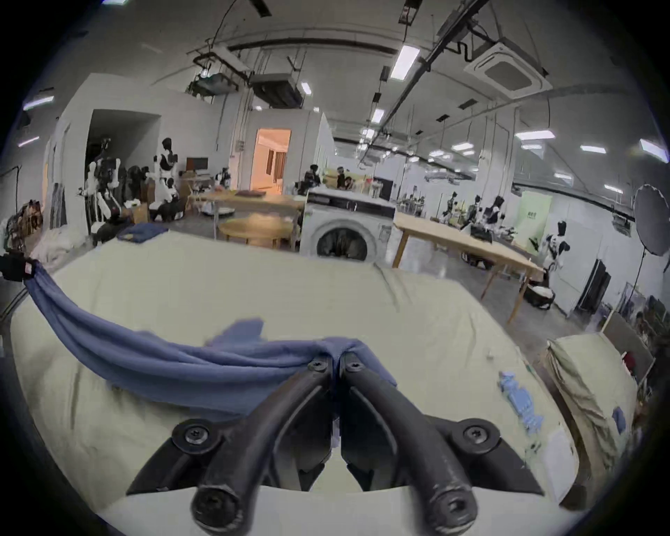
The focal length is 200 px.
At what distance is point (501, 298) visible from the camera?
2.264 m

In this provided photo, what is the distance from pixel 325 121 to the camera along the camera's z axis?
17.353 feet

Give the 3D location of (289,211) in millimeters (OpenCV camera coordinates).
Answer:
(-334, -419, 1410)

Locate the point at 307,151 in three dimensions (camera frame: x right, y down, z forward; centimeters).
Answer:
(-82.6, -349.7, 524.9)

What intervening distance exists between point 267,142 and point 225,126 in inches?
63.44

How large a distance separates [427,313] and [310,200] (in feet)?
3.122

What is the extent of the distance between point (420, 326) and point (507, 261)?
1.373 meters

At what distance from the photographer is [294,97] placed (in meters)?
4.120

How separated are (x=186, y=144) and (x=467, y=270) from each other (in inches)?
277.66

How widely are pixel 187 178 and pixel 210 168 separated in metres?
1.734

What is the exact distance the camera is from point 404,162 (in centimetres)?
662.0

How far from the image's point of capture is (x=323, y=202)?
120.2 cm

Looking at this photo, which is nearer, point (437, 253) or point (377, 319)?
point (377, 319)

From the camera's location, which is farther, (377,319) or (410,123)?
(410,123)

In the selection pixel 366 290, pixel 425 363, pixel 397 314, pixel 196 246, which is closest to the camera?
pixel 425 363

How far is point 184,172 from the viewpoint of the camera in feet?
11.832

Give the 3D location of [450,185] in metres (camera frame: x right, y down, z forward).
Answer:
(4.275, -3.074, 6.140)

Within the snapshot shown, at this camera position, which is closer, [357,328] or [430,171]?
[357,328]

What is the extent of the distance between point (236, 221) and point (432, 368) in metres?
1.959

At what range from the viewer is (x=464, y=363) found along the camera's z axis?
419mm

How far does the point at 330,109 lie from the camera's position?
6396 mm

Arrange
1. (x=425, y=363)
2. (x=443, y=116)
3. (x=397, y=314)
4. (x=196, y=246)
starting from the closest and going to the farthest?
1. (x=425, y=363)
2. (x=397, y=314)
3. (x=196, y=246)
4. (x=443, y=116)

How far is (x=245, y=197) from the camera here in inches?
52.70
